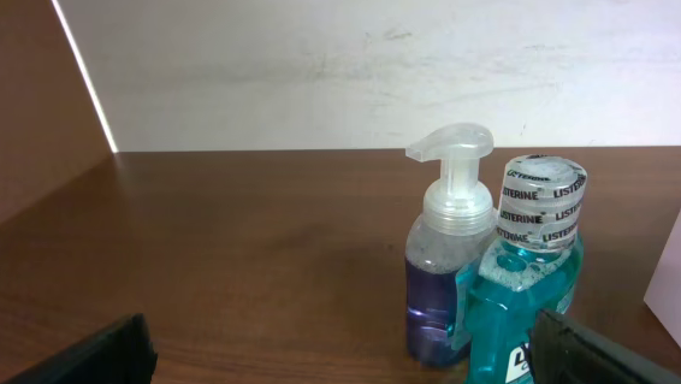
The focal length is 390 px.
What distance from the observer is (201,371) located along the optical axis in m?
0.296

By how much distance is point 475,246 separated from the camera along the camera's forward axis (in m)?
0.229

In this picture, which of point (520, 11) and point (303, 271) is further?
point (520, 11)

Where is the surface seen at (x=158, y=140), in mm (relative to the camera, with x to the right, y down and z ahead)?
(-331, -94, 712)

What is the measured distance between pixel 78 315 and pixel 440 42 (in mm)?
530

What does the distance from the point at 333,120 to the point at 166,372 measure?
42.9 centimetres

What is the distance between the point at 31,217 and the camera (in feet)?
1.783

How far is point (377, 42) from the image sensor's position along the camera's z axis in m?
0.551

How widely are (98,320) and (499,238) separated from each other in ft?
1.166

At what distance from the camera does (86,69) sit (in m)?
0.666

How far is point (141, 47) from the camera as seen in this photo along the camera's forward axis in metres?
0.626

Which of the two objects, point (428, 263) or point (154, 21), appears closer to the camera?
point (428, 263)

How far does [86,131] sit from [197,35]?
0.279m

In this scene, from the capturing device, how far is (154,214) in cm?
51.6

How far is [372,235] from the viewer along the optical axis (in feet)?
1.415

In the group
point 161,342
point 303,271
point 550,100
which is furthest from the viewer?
point 550,100

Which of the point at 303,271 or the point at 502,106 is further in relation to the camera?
the point at 502,106

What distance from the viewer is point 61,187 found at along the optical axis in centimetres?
62.5

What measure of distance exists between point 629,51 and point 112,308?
675 millimetres

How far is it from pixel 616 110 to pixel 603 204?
185mm

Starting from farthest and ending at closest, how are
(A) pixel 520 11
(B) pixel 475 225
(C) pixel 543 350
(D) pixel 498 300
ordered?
(A) pixel 520 11 > (B) pixel 475 225 > (D) pixel 498 300 > (C) pixel 543 350

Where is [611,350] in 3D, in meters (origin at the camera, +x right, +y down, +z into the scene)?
(0.049, 0.029, 0.070)

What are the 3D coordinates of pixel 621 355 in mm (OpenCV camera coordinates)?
(50, 29, 68)
